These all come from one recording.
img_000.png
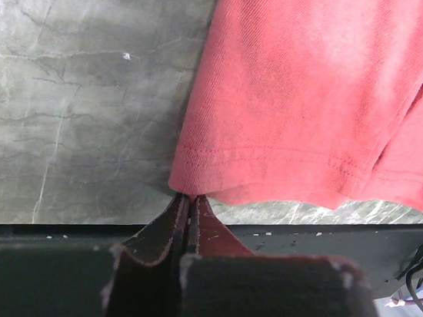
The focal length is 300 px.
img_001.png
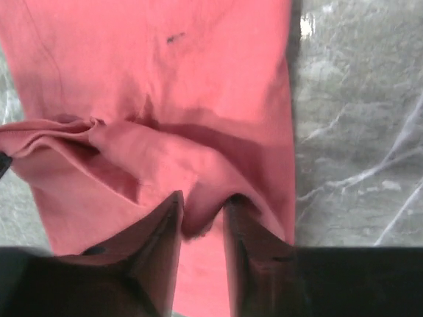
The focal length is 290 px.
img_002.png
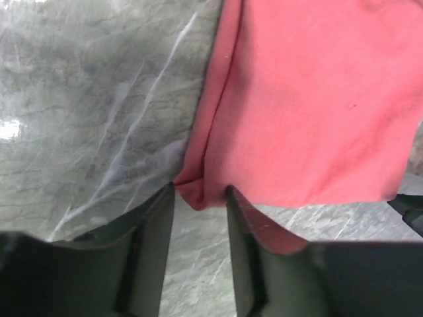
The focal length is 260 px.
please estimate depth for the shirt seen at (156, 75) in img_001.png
187 mm
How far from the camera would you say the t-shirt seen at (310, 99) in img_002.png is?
173 mm
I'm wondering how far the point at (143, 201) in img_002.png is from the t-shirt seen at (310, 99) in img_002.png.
127 mm
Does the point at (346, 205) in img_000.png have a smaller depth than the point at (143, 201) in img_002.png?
No
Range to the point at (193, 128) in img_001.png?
188 mm
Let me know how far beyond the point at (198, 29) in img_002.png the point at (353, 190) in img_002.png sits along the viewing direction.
101 mm
